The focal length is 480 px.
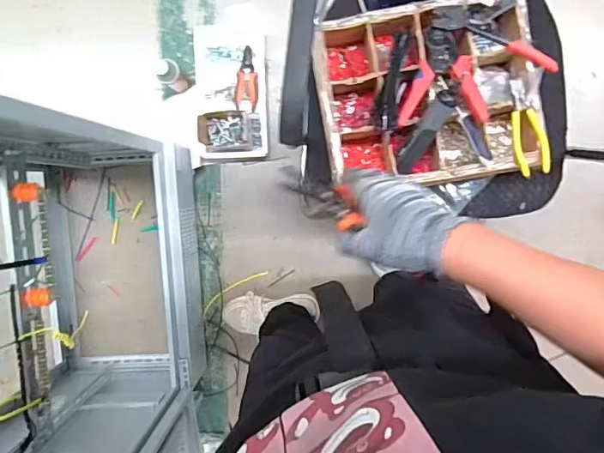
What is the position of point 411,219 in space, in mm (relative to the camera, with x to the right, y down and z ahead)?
(93, -6, 412)

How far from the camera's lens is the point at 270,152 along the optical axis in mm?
1249

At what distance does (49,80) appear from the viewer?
1.265 m

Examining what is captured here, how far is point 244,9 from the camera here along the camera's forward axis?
1225mm

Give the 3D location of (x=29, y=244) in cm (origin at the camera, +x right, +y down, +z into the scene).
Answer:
(-50.2, 3.4, 89.4)

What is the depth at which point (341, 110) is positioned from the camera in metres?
0.837

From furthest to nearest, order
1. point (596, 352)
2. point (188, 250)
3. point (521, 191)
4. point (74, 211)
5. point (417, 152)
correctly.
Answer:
point (74, 211) > point (188, 250) > point (521, 191) > point (417, 152) > point (596, 352)

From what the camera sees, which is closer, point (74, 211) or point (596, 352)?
point (596, 352)

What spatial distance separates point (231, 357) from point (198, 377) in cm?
9.8

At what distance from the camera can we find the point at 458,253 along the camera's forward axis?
381 millimetres

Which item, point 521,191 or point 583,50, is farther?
point 583,50

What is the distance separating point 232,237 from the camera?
1.300 meters

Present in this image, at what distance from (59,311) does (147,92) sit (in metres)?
0.608

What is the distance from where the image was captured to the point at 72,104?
126.6 cm

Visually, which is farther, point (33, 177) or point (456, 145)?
point (33, 177)

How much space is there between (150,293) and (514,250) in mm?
1107

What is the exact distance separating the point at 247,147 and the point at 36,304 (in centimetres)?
58.7

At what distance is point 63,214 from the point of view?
1.284m

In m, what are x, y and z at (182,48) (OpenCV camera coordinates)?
(-0.307, -0.457, 1.246)

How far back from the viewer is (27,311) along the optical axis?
34.59 inches

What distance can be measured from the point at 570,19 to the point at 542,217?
0.492 m

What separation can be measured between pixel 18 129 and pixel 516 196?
0.916 metres

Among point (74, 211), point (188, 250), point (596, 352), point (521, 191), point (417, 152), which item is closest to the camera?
point (596, 352)
